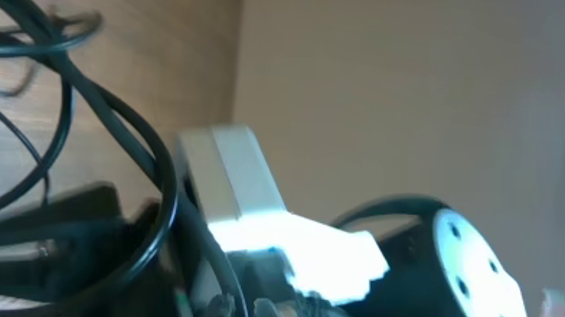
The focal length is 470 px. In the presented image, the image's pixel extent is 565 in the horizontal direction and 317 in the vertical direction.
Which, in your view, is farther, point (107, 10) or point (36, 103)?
point (107, 10)

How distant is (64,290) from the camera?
0.173 m

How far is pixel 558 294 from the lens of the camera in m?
0.942

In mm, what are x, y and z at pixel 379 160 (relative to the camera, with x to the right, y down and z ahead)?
(194, 4, 966)

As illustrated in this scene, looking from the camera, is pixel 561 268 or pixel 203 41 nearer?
pixel 203 41

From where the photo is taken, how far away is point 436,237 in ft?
0.580

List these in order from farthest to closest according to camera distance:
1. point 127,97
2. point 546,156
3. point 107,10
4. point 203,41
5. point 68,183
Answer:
point 546,156 → point 203,41 → point 127,97 → point 107,10 → point 68,183

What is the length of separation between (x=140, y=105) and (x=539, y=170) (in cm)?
76.3

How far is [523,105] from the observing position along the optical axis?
92.9 cm

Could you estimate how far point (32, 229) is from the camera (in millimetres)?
155

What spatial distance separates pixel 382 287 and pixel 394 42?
84.9 centimetres

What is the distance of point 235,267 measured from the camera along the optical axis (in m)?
0.121

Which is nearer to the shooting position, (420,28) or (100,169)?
(100,169)

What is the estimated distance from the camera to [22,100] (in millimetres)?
360

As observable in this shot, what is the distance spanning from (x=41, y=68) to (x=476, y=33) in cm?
82.2

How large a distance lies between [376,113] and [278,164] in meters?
0.227

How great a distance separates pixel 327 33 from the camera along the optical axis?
978 millimetres

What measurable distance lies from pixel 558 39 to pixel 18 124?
94.0 centimetres

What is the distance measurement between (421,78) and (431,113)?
0.236 ft

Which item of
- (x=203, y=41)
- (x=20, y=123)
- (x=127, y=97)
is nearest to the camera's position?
(x=20, y=123)

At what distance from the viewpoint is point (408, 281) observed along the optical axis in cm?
17.6

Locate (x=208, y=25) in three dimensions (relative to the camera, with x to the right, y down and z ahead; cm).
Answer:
(-12.6, -22.4, 77.7)

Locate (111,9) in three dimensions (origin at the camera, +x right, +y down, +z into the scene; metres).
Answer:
(-0.180, -0.157, 0.476)
